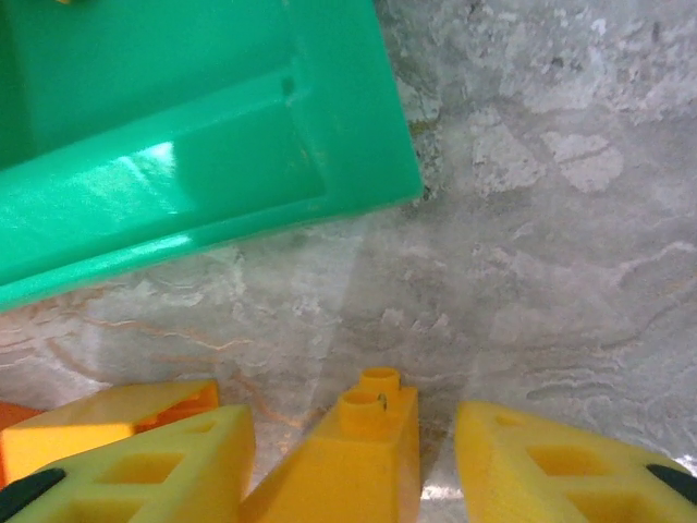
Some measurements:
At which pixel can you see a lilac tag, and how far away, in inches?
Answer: Not in view
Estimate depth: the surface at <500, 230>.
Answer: About 3.8 in
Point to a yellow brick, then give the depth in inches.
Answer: <365, 447>, 3.0 in
